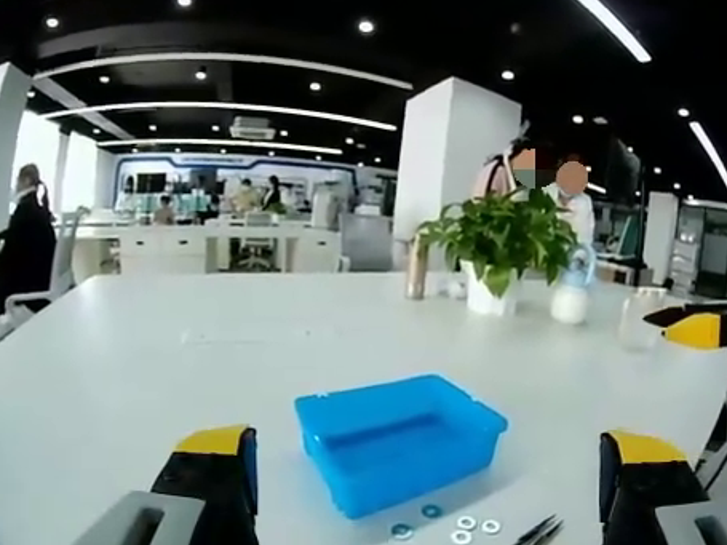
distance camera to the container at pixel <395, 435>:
33.1 centimetres
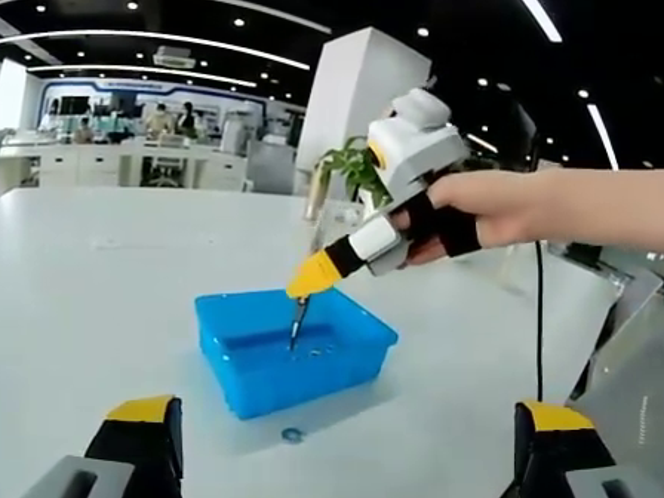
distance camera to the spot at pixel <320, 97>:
317.8 centimetres
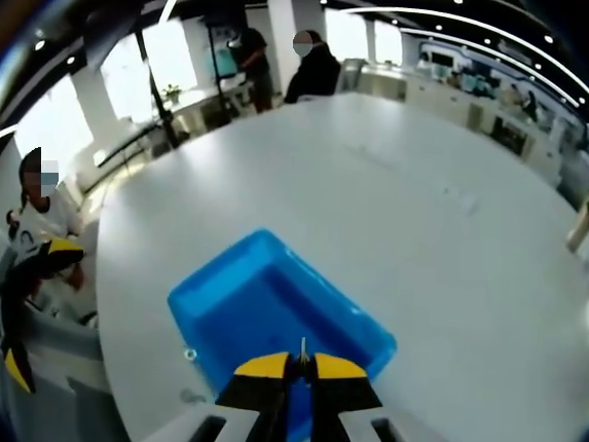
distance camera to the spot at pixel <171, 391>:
14.7 centimetres
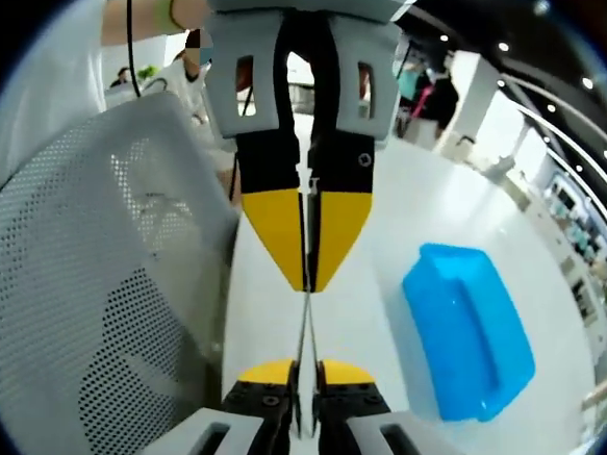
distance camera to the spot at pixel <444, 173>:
57.3 centimetres
